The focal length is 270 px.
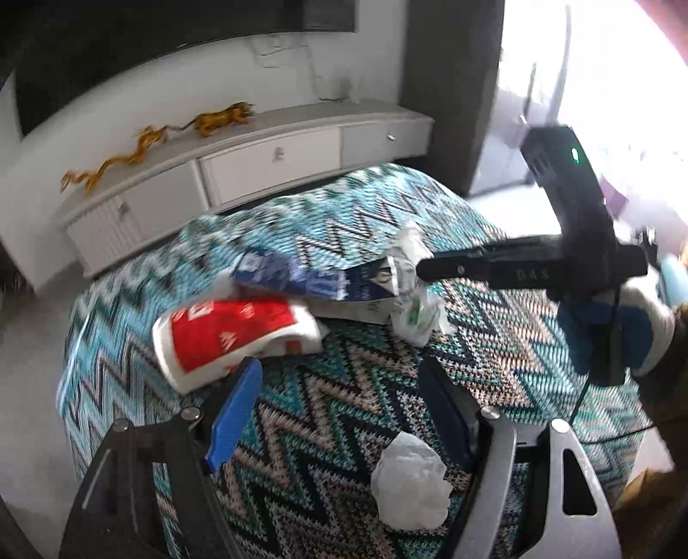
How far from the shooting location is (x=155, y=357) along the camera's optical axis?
7.50 inches

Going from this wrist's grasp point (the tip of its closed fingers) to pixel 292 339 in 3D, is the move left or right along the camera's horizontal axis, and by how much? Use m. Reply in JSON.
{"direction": "left", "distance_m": 0.033}

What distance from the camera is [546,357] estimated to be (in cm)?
19.9

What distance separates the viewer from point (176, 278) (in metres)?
0.239

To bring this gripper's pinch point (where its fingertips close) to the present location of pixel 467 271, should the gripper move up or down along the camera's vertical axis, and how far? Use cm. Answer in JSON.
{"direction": "up", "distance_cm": 4.7}

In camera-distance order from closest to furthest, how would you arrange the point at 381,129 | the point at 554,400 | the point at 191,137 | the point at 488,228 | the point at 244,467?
the point at 244,467, the point at 554,400, the point at 488,228, the point at 191,137, the point at 381,129

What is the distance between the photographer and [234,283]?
0.633 ft

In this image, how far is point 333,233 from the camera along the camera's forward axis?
0.985ft

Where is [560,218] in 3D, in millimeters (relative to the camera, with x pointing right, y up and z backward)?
(147, 48, -126)

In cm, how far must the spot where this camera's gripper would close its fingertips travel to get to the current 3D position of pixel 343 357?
7.7

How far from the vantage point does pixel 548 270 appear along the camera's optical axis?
109 millimetres

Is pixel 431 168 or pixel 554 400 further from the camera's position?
pixel 431 168

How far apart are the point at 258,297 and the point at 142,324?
0.144 metres

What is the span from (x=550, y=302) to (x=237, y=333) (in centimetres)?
32.9

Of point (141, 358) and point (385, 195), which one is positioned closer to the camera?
point (141, 358)

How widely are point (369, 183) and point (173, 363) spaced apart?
1.029ft

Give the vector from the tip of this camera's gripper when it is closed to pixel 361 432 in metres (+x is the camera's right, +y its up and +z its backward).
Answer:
(0.015, -0.066, -0.036)

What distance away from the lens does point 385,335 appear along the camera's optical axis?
8.61 inches

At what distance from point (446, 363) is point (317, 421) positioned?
11.4 centimetres

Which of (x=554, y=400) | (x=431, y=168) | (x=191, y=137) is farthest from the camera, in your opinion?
(x=431, y=168)

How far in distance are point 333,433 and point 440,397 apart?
0.353 feet

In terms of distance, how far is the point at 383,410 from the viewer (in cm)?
17.8

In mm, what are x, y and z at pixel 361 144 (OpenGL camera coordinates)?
(95, 659, -1067)

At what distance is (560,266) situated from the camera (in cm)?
10.5

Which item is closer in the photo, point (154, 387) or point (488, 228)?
point (154, 387)

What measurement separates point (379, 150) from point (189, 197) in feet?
2.893

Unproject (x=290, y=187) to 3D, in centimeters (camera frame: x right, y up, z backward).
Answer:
(-21.5, 43.6, -105.3)
